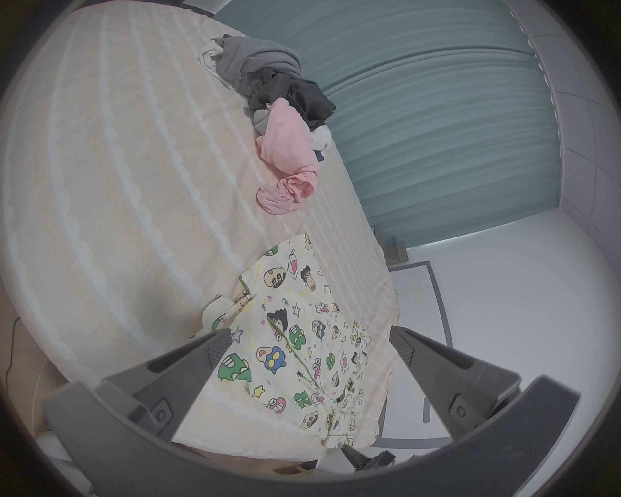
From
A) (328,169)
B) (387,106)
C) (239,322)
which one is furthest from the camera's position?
(387,106)

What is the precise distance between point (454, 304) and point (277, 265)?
4.566 ft

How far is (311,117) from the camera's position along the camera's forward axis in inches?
14.26

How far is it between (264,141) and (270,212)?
0.503ft

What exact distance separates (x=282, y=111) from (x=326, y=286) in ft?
1.376

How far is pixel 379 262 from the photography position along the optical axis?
43.59 inches

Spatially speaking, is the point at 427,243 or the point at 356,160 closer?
the point at 356,160

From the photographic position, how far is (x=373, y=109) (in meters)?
1.050

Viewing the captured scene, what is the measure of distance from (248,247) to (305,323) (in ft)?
0.642

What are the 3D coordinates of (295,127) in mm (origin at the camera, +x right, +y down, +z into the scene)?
(-30, -250, 301)

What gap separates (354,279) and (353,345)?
27.8cm

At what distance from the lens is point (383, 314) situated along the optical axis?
0.819 m

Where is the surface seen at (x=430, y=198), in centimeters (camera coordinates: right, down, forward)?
(115.4, -47.6, 134.8)

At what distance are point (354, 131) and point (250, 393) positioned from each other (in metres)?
1.632

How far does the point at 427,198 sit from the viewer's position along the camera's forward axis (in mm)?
1360

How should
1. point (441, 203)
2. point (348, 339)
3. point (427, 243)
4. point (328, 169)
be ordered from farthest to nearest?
point (427, 243) → point (441, 203) → point (328, 169) → point (348, 339)

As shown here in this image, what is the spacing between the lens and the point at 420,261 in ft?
4.907

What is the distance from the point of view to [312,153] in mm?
342

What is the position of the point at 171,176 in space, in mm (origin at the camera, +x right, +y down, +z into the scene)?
(-180, -94, 169)

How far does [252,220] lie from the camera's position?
0.282 meters

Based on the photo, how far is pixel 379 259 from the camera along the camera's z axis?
44.74 inches

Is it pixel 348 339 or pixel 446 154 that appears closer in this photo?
pixel 348 339

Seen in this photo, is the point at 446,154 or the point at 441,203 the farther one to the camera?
the point at 441,203
